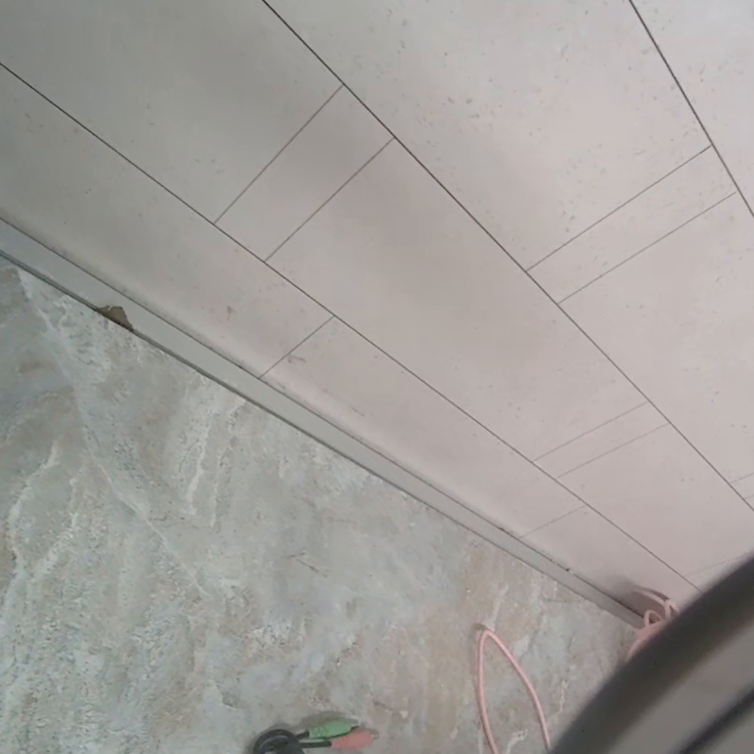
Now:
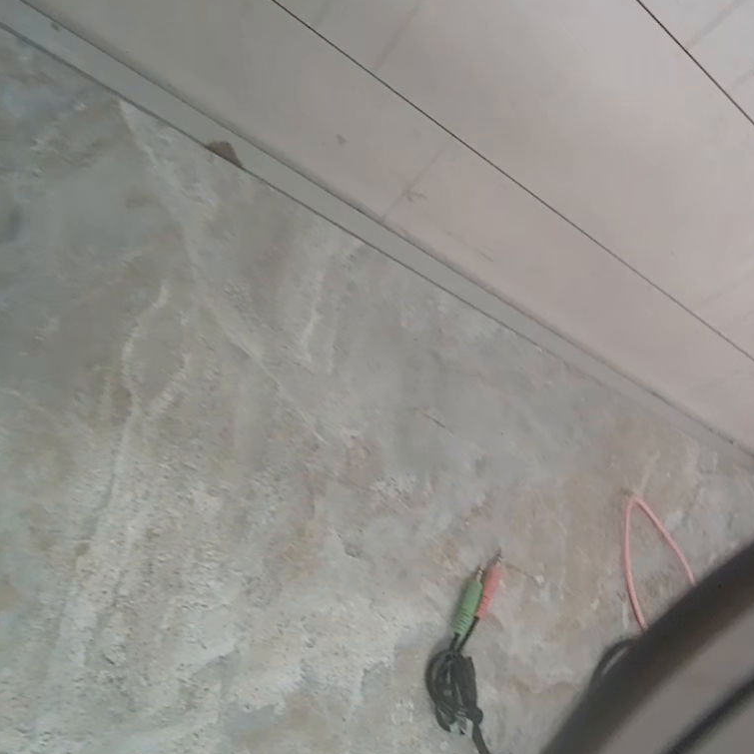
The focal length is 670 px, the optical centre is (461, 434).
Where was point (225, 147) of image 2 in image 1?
[118, 311]
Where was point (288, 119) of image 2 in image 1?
[179, 288]
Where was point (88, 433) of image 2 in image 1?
out of view
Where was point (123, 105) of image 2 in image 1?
[21, 273]
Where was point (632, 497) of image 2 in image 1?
[485, 630]
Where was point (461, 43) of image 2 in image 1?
[347, 246]
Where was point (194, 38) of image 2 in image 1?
[96, 216]
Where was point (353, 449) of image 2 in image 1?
[231, 600]
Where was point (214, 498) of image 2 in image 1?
[94, 659]
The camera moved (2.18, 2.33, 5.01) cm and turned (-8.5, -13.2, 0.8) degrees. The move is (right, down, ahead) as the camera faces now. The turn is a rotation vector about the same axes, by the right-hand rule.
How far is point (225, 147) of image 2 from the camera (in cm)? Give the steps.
Match in image 1: (118, 311)
Lens distortion: small, but non-square pixels can throw off triangulation
Depth ≈ 40.2 cm
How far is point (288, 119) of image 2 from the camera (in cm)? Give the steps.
Match in image 1: (179, 288)
Lens distortion: small, but non-square pixels can throw off triangulation
Depth ≈ 41.5 cm
